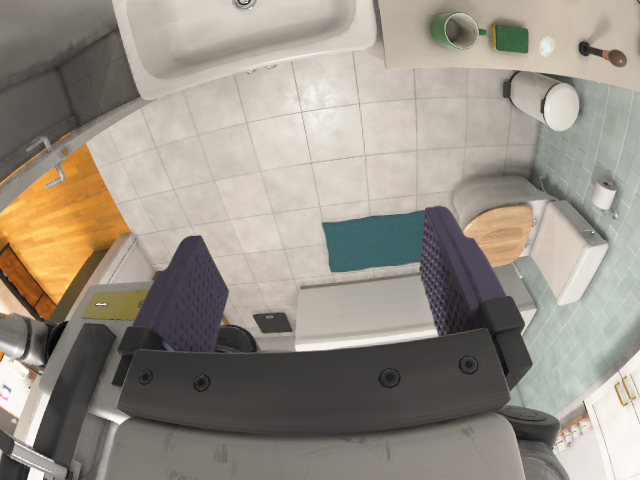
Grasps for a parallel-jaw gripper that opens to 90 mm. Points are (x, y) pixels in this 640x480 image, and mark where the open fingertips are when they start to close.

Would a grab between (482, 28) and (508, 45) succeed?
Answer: No

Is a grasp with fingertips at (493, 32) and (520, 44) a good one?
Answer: No

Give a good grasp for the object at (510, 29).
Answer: [[507, 22], [507, 54]]

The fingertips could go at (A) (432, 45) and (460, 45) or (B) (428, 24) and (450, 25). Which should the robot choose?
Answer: B

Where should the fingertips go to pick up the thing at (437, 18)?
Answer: [[442, 47], [443, 9]]

